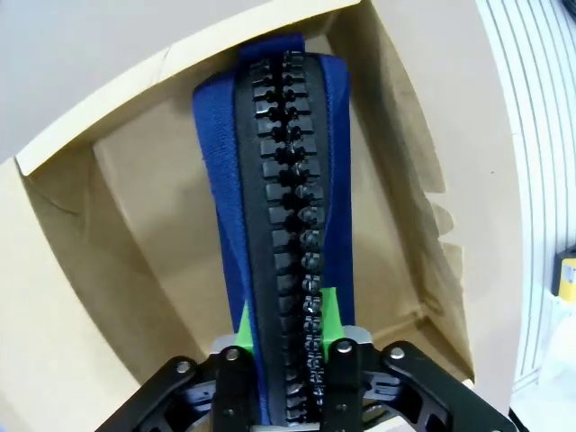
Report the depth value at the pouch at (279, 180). It's 10.4 centimetres away.
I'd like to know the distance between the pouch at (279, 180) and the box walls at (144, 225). 15.3 centimetres or so.
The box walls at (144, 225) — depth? Somewhere near 21.9 centimetres.
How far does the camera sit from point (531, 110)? 34.6 centimetres from the camera.
